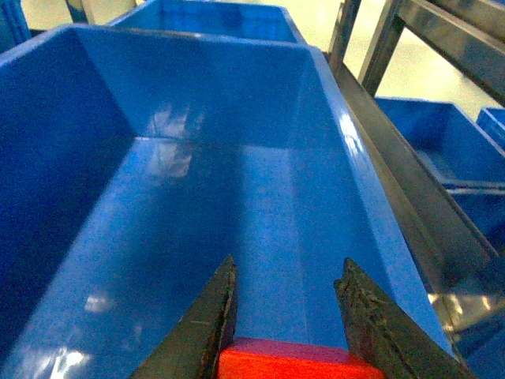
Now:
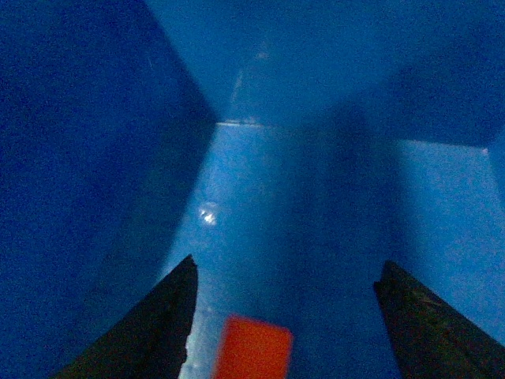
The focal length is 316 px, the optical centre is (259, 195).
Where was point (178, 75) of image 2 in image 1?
[111, 107]
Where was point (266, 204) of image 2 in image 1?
[163, 178]
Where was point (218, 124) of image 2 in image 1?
[135, 138]
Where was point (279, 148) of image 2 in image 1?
[174, 152]
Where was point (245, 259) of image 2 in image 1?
[148, 202]
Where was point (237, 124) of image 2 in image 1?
[147, 138]
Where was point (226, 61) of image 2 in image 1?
[140, 99]
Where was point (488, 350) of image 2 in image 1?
on the gripper
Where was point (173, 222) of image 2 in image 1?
[103, 187]
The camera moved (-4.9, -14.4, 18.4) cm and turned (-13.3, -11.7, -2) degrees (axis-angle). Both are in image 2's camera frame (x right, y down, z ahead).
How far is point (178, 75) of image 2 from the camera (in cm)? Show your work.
Match in image 1: (111, 107)
Lens distortion: small
Corrected for the turn = (111, 107) rotated by (13.3, 11.7, 2) degrees = (178, 26)
Parallax in y = 26 - 75 = -49 px
Pixels from centre = 26 - 195 = -169 px
Depth = (focal length · move down - pixels from centre · move ahead) / parallax = (316 · (-14.4) - (-169) · 18.4) / (-49) = (-4550.4 - (-3109.6)) / (-49) = -1440.8 / (-49) = 29.4 cm
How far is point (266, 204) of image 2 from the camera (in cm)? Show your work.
Match in image 1: (163, 178)
Lens distortion: small
Corrected for the turn = (163, 178) rotated by (13.3, 11.7, 2) degrees = (230, 102)
Parallax in y = 102 - 204 = -102 px
Pixels from centre = 102 - 195 = -93 px
Depth = (focal length · move down - pixels from centre · move ahead) / parallax = (316 · (-14.4) - (-93) · 18.4) / (-102) = (-4550.4 - (-1711.2)) / (-102) = -2839.2 / (-102) = 27.8 cm
